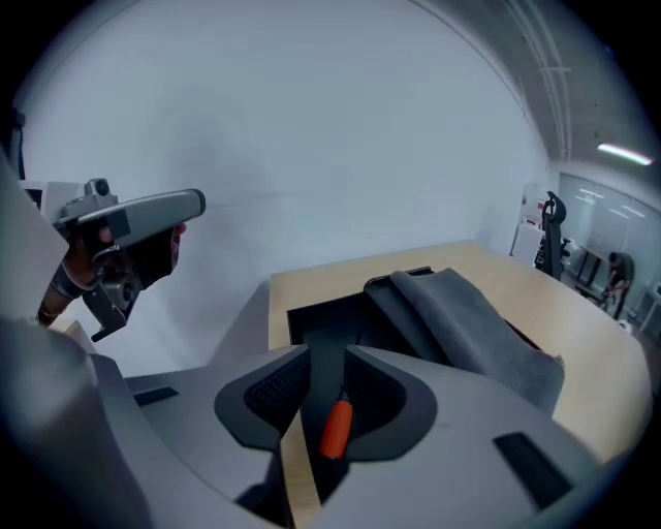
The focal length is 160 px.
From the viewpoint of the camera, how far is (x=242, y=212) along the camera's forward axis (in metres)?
0.378

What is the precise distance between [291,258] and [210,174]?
33.3cm

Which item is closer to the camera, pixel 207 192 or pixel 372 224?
pixel 207 192

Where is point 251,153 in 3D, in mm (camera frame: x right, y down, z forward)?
(-199, -291, 323)

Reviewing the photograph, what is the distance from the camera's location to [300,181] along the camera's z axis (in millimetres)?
391

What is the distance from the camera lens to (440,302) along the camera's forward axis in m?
0.159

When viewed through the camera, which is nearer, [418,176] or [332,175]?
[332,175]

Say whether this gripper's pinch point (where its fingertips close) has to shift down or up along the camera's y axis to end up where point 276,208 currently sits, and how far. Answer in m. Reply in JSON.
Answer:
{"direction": "up", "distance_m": 0.215}

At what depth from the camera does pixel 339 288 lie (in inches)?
14.64

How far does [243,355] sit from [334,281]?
1.752 feet

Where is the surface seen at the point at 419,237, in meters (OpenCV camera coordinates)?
(0.378, -0.124, 0.591)

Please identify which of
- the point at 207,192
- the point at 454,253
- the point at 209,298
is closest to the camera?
the point at 207,192

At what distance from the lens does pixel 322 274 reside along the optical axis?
44.3 centimetres

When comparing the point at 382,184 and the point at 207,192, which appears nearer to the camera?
the point at 207,192

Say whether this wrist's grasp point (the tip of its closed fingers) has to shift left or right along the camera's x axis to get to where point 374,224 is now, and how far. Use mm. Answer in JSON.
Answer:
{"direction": "right", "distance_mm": 160}

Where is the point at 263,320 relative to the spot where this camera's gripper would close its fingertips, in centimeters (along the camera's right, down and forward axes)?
(-23.2, 14.4, 42.1)

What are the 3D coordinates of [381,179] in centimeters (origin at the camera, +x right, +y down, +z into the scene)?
(16.9, -28.3, 45.1)

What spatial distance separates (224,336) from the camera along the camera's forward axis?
19.86 inches

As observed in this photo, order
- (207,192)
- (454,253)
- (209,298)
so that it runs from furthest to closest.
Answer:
(454,253) > (209,298) > (207,192)

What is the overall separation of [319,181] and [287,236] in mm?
182

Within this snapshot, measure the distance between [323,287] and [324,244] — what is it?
16.3cm

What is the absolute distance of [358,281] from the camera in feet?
1.298

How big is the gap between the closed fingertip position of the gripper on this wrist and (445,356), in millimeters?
122

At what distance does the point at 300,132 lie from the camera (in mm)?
334

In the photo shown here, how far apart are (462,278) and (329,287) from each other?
27.5 centimetres

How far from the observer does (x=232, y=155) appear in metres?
0.310

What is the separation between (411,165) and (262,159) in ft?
1.587
